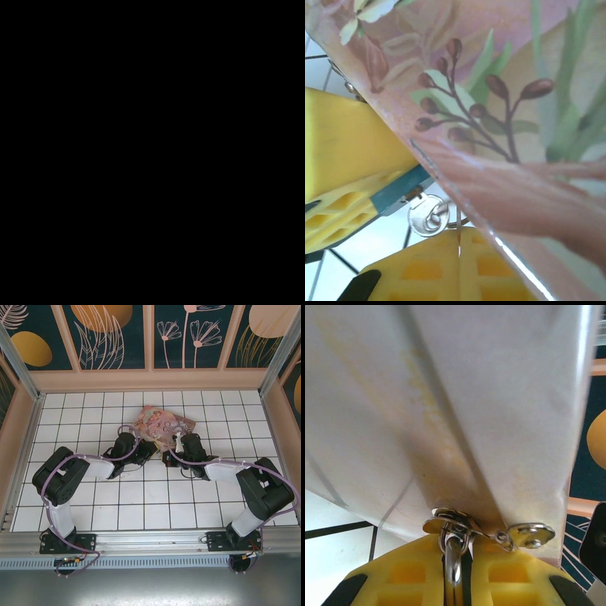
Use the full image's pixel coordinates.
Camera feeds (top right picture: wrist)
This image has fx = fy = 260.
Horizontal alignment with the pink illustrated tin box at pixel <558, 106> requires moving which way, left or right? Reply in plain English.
With the gripper as reference, the pink illustrated tin box at pixel <558, 106> sits to the right.
